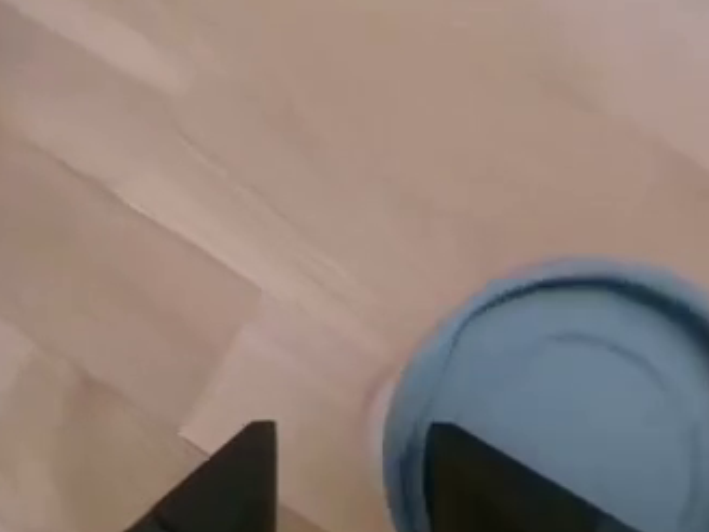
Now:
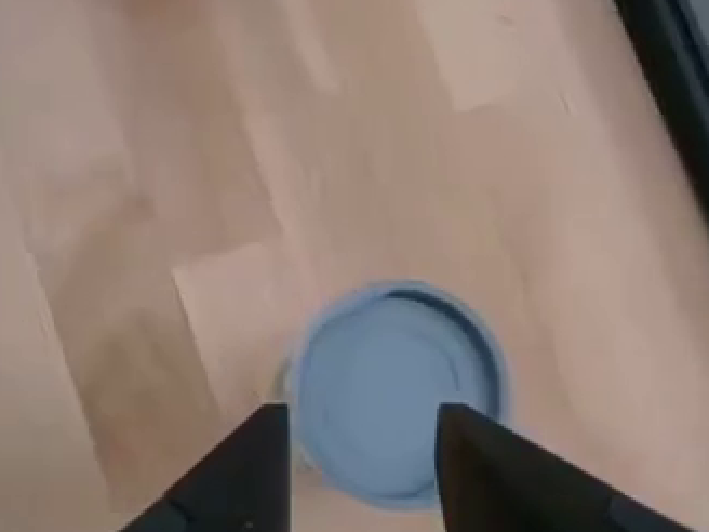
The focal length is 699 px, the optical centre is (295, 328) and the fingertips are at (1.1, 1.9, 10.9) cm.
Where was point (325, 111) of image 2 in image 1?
[218, 117]
